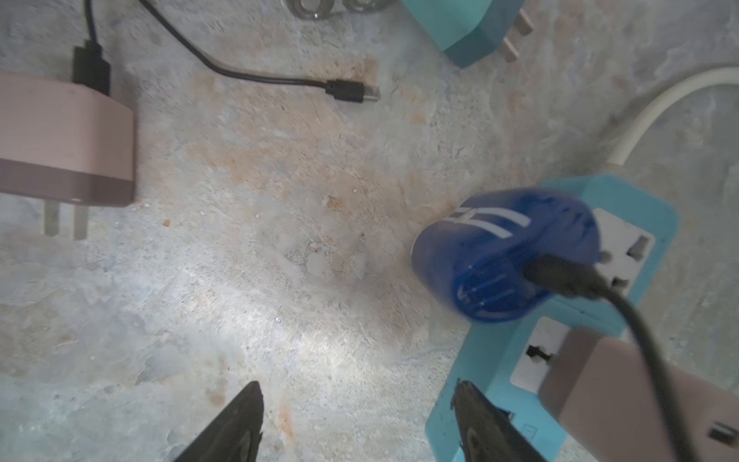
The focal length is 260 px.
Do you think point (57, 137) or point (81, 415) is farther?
point (81, 415)

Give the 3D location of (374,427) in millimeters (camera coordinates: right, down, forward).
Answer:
(10, 103, 157)

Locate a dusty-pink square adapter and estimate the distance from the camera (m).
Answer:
(608, 399), 0.096 m

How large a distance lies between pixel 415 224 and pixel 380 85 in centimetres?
6.9

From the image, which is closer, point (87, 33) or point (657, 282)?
point (87, 33)

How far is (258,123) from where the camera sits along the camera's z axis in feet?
0.432

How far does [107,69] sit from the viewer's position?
0.383ft

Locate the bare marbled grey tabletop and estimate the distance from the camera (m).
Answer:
(280, 240), 0.140 m

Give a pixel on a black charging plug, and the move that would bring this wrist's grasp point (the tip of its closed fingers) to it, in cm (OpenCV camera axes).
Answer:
(559, 275), offset (5.5, -4.3, -2.4)

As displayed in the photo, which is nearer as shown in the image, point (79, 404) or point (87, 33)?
point (87, 33)

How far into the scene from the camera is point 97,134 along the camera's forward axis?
0.109 meters

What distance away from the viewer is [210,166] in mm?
133

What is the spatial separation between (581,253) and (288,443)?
0.173 m

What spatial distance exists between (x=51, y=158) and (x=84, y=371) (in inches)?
4.32

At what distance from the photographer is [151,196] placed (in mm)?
134

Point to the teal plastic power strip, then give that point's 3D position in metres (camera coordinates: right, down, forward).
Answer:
[488, 352], at (0.066, 0.050, 0.130)

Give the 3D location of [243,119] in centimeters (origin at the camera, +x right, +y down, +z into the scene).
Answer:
(-5.8, -5.9, 13.1)

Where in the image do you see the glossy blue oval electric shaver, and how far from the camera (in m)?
(491, 256), 0.080 m

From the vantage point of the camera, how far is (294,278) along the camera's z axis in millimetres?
143

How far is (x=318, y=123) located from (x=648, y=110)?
6.63 inches

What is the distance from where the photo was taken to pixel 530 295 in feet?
0.267

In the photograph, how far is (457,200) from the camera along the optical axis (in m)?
0.141
